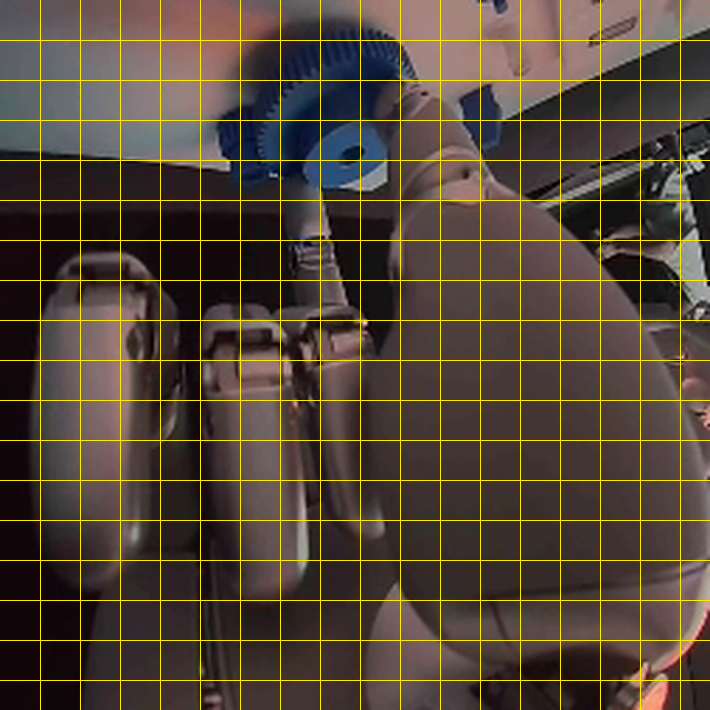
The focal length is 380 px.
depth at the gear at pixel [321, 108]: 11.6 centimetres
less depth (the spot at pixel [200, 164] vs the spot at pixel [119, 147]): the spot at pixel [119, 147]
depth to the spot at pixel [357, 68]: 10.8 centimetres
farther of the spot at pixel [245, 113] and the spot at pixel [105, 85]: the spot at pixel [245, 113]
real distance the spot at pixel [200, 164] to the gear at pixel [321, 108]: 7.8 centimetres
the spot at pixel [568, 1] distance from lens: 9.7 centimetres
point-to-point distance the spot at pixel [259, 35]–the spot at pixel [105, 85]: 5.2 centimetres
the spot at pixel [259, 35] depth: 9.8 centimetres
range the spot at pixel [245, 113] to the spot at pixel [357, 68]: 5.0 centimetres
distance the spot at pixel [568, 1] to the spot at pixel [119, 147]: 18.1 centimetres
